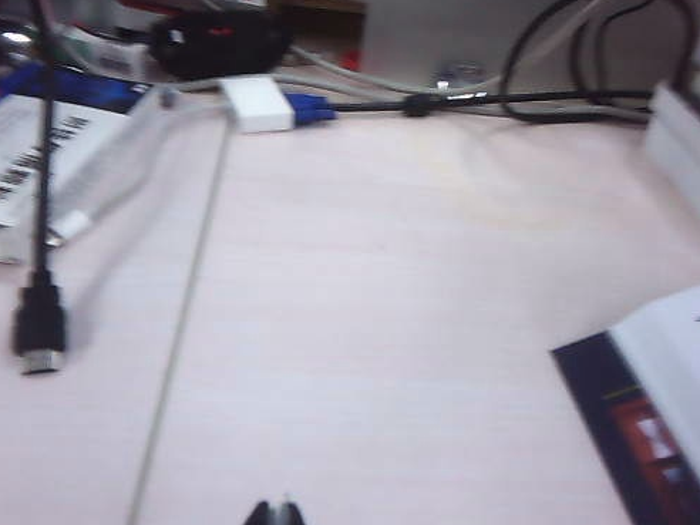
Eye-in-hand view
**Please compute the straight-line distance between point (66,235) and point (455,376). (Unit: millimetres) Tell me briefly.**
Just about 211 millimetres.

**Which is the far one, point (478,205) or point (66,235)? Tell me briefly.**
Point (478,205), by depth.

**Figure out whether point (455,376) or point (128,427) is nearer the camera. Tell me briefly.**
Pretty sure it's point (128,427).

